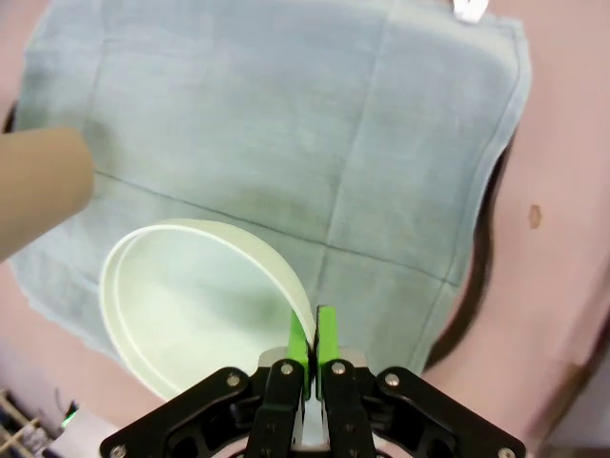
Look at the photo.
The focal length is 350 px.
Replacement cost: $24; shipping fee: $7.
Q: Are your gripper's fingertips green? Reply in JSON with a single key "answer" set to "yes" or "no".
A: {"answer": "yes"}
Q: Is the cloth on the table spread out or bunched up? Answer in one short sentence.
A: The cloth is spread out, with visible crease lines.
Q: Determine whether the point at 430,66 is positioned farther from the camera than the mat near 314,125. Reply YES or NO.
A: NO
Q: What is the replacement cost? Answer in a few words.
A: $24
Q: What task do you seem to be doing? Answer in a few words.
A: Picking up or placing a bowl
